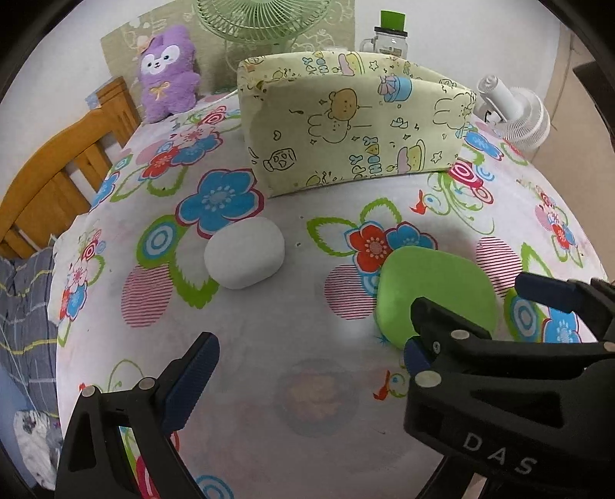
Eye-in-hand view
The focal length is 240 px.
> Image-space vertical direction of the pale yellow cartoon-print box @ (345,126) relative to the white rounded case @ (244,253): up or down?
up
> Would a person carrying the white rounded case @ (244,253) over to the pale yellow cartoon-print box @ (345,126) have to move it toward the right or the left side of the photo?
right
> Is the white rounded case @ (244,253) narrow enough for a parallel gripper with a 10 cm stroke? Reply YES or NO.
YES
